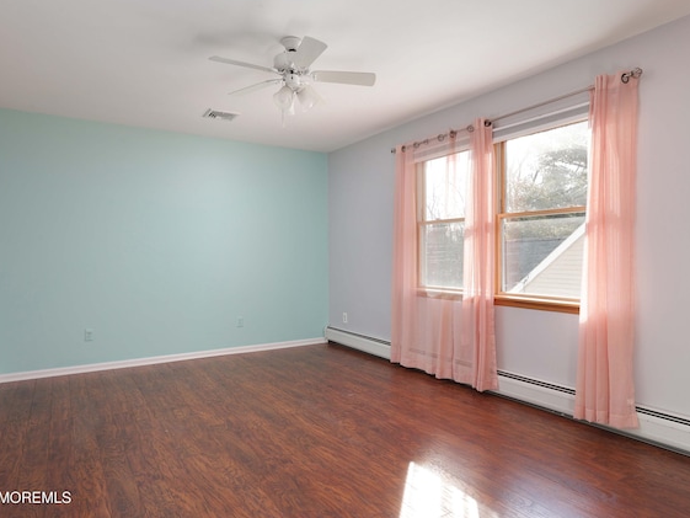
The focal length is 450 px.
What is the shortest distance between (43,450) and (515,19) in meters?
4.07

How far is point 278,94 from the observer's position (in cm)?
326

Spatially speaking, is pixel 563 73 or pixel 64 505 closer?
pixel 64 505

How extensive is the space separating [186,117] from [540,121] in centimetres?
351

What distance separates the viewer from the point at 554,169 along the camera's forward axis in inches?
144

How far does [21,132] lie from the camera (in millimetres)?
4528

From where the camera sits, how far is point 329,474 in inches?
100

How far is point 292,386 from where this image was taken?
425 centimetres

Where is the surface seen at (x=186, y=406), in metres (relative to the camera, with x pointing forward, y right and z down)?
(3.70, -1.32, 1.23)

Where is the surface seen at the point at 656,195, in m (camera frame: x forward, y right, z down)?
(2.94, 2.04, -0.42)

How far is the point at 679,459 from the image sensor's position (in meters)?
2.71

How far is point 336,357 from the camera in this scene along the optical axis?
18.0 ft

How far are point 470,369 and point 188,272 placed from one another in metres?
3.45

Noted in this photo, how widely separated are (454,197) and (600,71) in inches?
62.5

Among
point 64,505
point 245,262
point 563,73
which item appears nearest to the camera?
point 64,505

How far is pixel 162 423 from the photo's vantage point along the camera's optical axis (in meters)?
3.32

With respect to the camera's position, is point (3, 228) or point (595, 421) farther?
point (3, 228)

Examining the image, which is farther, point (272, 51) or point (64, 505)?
point (272, 51)

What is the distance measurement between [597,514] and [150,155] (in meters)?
5.24

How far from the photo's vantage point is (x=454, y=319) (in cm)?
436

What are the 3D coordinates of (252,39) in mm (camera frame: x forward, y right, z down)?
(3058, -634, -1504)

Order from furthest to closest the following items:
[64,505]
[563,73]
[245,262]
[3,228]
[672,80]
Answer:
[245,262]
[3,228]
[563,73]
[672,80]
[64,505]

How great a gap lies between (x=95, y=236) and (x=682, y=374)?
212 inches
